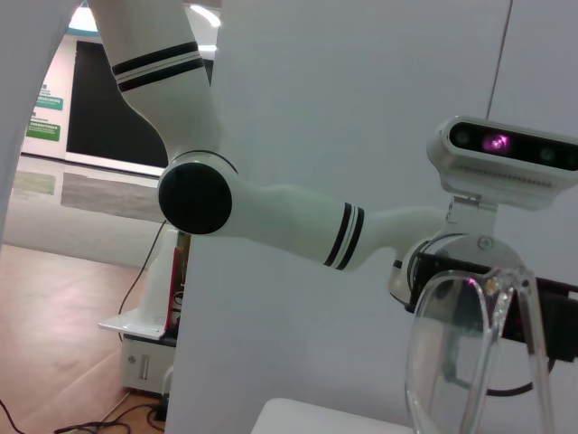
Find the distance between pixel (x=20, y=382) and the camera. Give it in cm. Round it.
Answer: 209
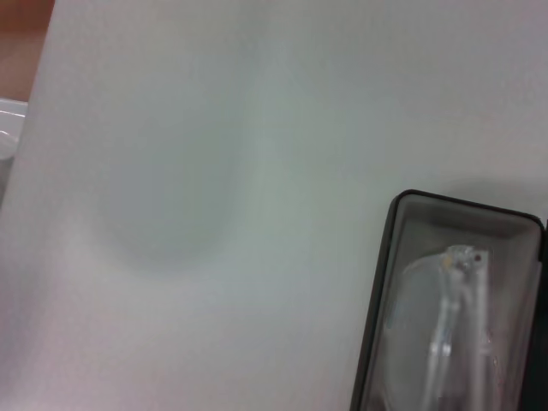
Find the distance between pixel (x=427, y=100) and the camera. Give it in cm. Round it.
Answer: 28
